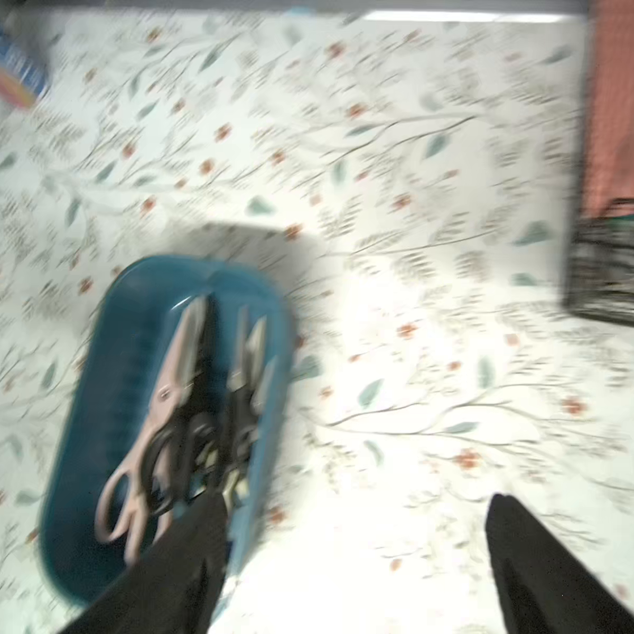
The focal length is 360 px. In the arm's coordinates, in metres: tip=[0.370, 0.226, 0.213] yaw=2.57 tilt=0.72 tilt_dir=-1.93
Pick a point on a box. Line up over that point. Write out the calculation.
Box: at (115, 339)
Spot straight below the gripper: (409, 439)
Error right in the picture ≈ -0.245 m
Error up in the picture ≈ 0.073 m
Picture right, in the arm's axes = (cos(yaw), sin(yaw)) = (cos(2.57), sin(2.57)) = (-0.841, 0.541)
Picture up, in the arm's axes = (-sin(yaw), cos(yaw)) = (-0.541, -0.841)
Move = error right × picture right + error up × picture up = -0.245 × (-0.841, 0.541) + 0.073 × (-0.541, -0.841) = (0.167, -0.194) m
New position = tip + move = (0.370, 0.226) + (0.167, -0.194) = (0.537, 0.032) m
Length of the move = √(0.167² + (-0.194)²) = 0.256 m
Lined up before moving (within 0.02 m)? 0.256 ≥ 0.02, so no
